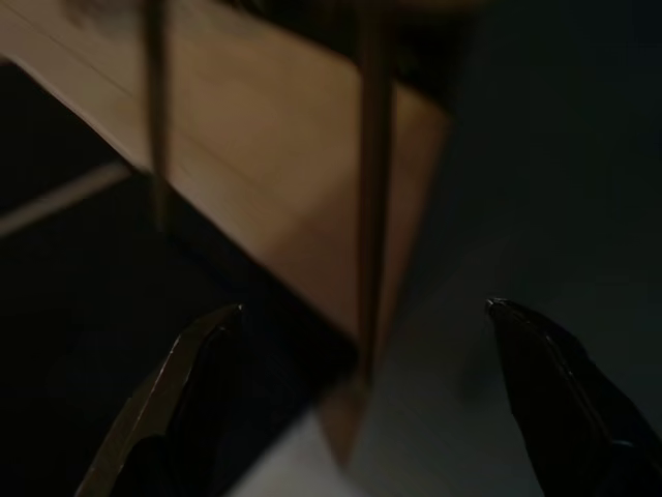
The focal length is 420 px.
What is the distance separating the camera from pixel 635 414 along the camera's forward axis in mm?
69

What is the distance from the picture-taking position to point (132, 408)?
0.070m

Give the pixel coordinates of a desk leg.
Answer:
(372,198)

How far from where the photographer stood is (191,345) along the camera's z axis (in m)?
0.082

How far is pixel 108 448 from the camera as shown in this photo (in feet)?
0.210

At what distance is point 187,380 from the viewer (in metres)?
0.074

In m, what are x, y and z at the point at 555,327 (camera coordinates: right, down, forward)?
(0.048, 0.018, 0.089)

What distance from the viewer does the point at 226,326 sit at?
0.091 m

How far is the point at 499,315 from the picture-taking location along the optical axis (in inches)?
4.26

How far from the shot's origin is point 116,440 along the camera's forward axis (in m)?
0.065
